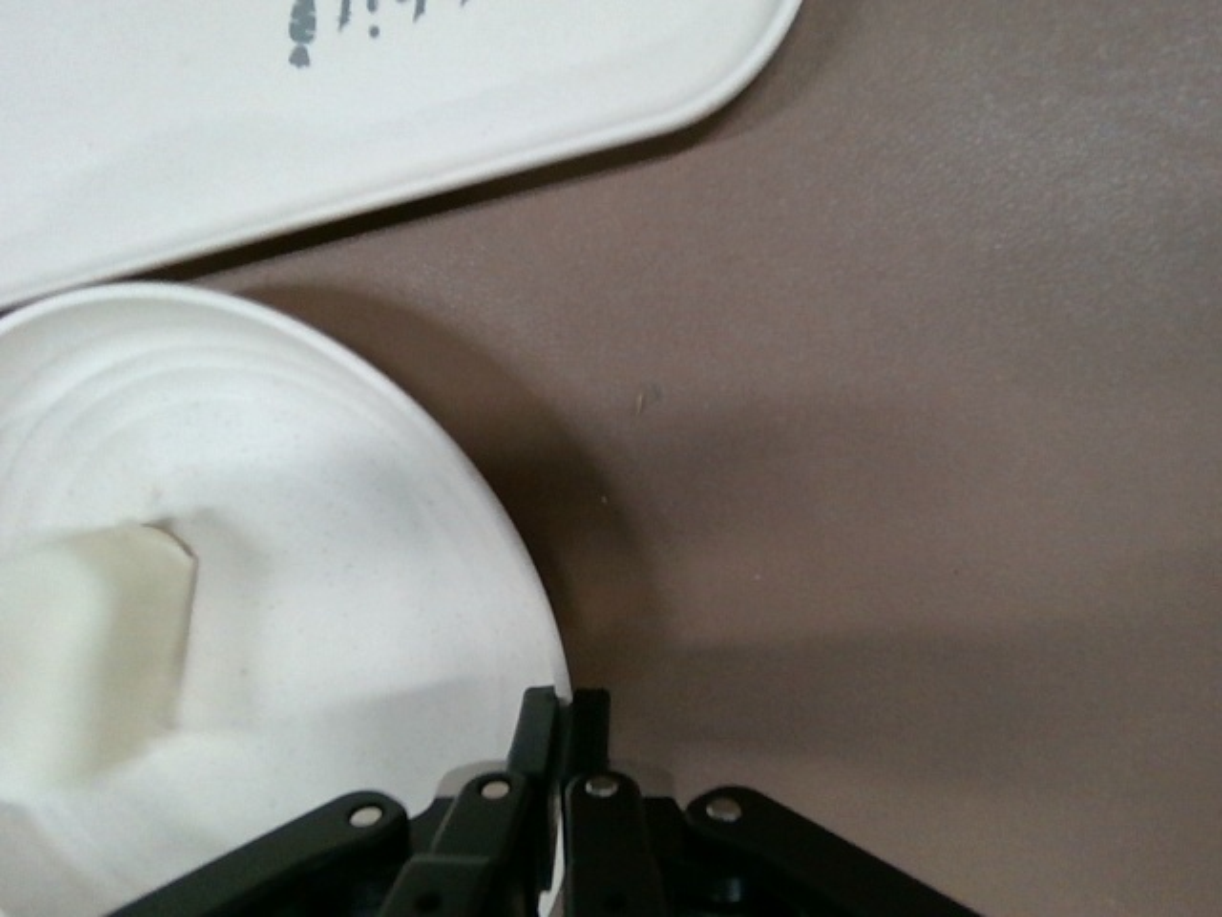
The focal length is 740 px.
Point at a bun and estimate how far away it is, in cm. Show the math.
Location: (88, 648)
Opposite edges: (98, 530), (98, 776)
Span in the image = 776 - 530 = 246 px
True span ~ 6.2 cm
Depth = focal length * true span / span in the image = 740 * 6.2 / 246 = 18.7 cm
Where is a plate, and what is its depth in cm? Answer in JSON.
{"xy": [327, 554], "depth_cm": 18.3}
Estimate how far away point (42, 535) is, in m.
0.193
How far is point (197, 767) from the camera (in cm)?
20.4
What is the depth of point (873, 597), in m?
0.157
